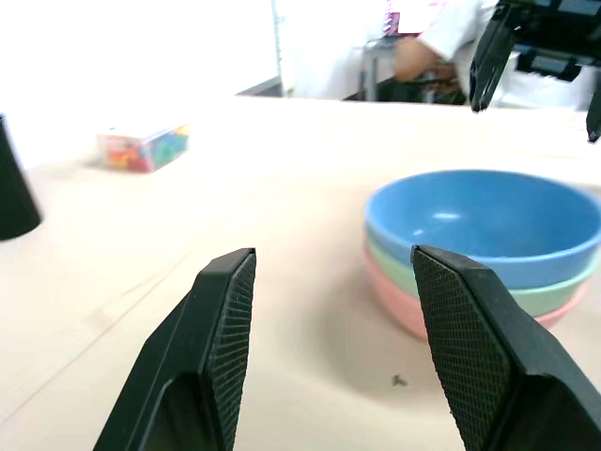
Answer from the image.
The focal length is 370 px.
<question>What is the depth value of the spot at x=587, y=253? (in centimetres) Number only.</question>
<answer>19.2</answer>
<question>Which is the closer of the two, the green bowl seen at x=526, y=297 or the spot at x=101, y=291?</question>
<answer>green bowl seen at x=526, y=297</answer>
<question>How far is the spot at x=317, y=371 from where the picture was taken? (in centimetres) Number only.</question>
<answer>24.2</answer>
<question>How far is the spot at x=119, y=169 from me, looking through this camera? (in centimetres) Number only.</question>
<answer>56.7</answer>
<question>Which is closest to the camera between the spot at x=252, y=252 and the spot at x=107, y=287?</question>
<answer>spot at x=252, y=252</answer>
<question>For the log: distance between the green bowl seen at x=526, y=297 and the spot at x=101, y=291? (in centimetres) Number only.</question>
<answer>33.1</answer>
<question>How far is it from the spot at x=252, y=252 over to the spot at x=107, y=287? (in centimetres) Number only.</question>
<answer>29.5</answer>
